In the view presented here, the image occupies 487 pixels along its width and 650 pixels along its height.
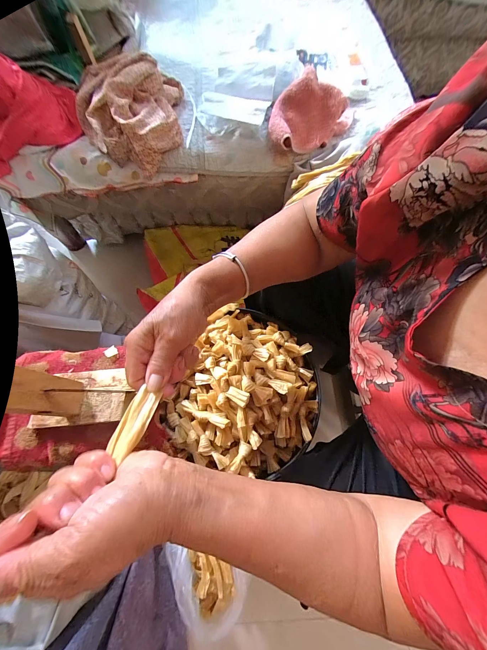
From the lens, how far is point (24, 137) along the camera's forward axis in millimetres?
538

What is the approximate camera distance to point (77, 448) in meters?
0.331

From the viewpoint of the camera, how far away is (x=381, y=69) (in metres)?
0.649

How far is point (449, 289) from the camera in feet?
0.589

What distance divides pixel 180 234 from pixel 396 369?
2.728 ft

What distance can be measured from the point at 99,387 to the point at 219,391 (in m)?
0.171

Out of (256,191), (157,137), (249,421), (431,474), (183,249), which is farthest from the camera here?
(183,249)

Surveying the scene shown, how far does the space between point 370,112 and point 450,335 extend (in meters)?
0.680

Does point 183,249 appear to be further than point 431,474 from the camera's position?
Yes

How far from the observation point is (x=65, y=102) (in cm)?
57.1

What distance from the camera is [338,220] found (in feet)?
0.882

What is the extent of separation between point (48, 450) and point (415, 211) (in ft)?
1.585

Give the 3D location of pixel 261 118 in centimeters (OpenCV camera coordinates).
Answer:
(4.0, -45.0, 53.1)

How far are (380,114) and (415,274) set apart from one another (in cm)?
65.1

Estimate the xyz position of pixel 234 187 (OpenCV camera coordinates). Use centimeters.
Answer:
(-2.4, -34.3, 60.9)

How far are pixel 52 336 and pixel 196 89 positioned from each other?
0.715 meters

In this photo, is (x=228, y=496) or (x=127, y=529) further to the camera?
(x=228, y=496)

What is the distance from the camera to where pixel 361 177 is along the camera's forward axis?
233mm

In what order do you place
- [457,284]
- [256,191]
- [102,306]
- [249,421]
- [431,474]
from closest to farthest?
[457,284] → [431,474] → [249,421] → [256,191] → [102,306]

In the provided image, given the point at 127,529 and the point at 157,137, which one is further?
the point at 157,137

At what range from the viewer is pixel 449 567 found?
16.3 centimetres

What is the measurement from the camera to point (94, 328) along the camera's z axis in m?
0.643

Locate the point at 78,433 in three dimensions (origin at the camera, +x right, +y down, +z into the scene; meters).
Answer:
(-0.230, 0.151, 0.340)
